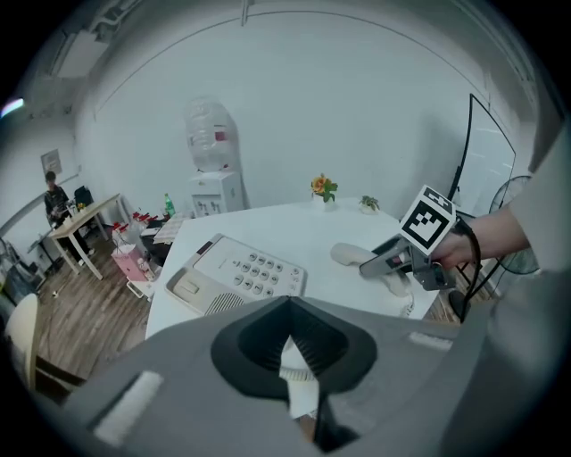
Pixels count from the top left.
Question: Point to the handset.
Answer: <355, 255>

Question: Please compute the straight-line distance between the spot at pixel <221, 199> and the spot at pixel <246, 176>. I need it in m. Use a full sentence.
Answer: The distance from the spot at pixel <221, 199> to the spot at pixel <246, 176> is 0.311 metres.

